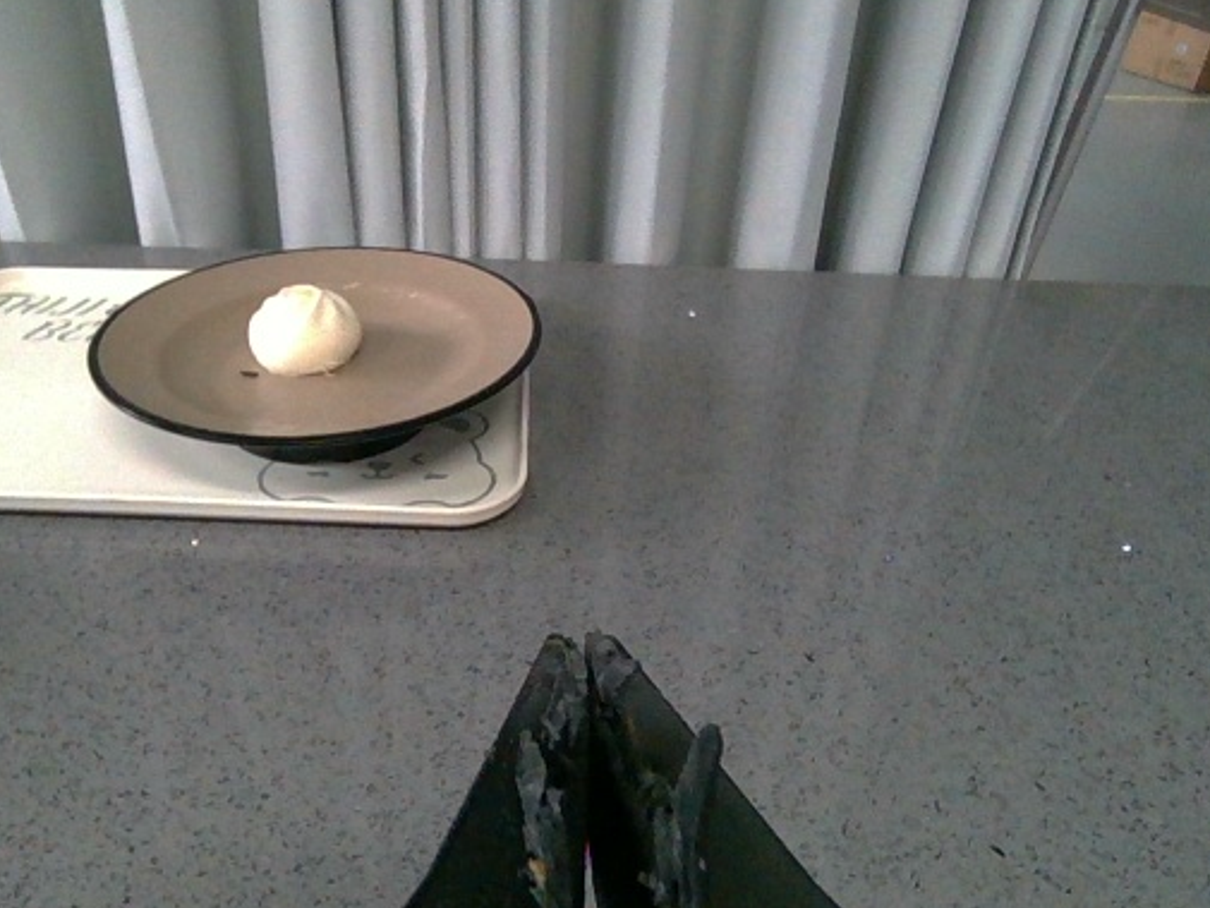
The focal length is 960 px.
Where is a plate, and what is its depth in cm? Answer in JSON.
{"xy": [449, 331], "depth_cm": 51.7}
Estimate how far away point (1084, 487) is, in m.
0.453
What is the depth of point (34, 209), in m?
0.700
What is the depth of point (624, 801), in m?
0.073
